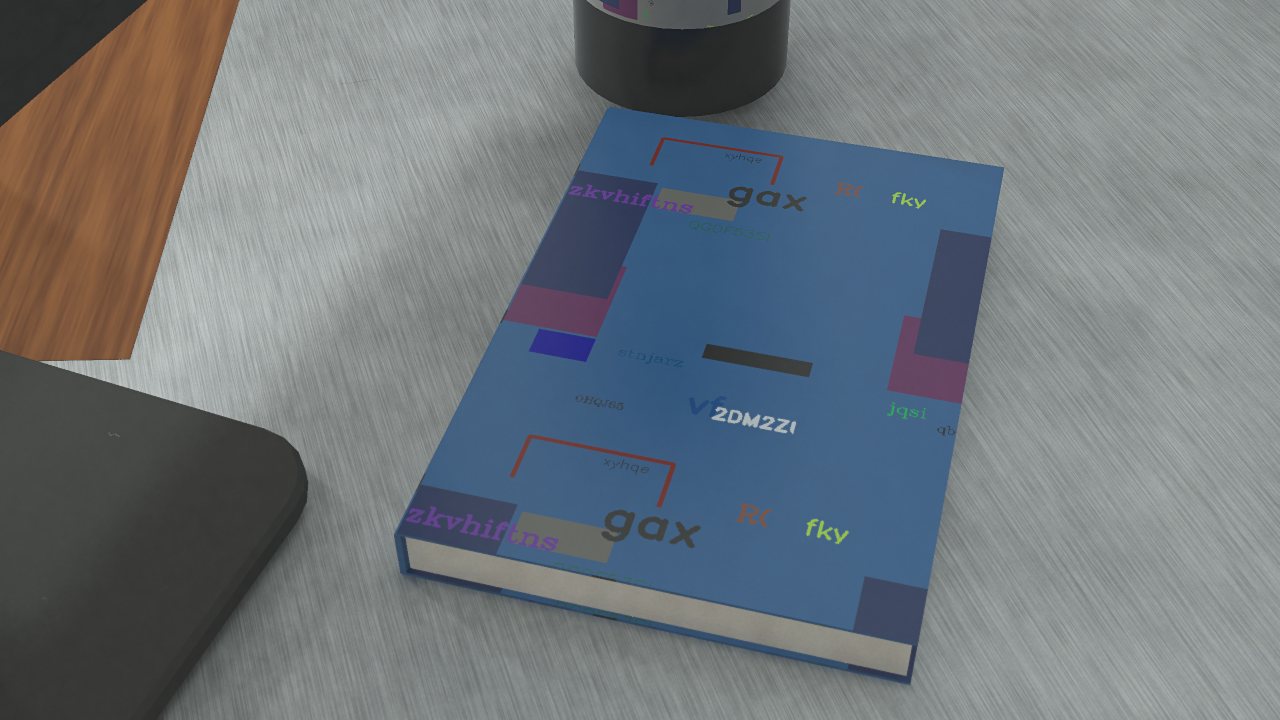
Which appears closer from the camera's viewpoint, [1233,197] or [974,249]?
[974,249]

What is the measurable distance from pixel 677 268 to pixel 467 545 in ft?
0.44

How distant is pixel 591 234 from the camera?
54.9 cm

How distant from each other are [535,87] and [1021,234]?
204 mm

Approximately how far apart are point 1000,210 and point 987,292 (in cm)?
4.7

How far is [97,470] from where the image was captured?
1.581 feet

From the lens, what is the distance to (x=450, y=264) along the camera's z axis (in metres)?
0.57

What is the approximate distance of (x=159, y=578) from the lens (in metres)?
0.45

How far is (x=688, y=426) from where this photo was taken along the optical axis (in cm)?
48.2

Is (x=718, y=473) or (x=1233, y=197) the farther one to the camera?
(x=1233, y=197)

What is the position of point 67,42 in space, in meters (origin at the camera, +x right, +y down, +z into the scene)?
(-0.161, -0.089, 0.449)

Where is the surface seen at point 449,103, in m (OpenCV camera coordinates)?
(-0.076, -0.103, 0.639)

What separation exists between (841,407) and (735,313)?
53mm

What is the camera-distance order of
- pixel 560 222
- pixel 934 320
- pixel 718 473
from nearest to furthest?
pixel 718 473 < pixel 934 320 < pixel 560 222

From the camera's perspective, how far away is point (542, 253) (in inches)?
21.34

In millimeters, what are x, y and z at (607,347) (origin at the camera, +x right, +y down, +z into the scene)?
(-10, -4, 508)

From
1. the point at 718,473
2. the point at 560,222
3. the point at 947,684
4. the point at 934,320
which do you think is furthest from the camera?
the point at 560,222

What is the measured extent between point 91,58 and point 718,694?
402 millimetres

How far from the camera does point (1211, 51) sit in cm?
66.4

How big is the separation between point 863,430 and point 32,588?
244mm

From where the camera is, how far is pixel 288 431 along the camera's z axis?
0.51 meters

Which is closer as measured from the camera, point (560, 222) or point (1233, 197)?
point (560, 222)

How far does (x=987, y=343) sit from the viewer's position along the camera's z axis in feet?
1.76
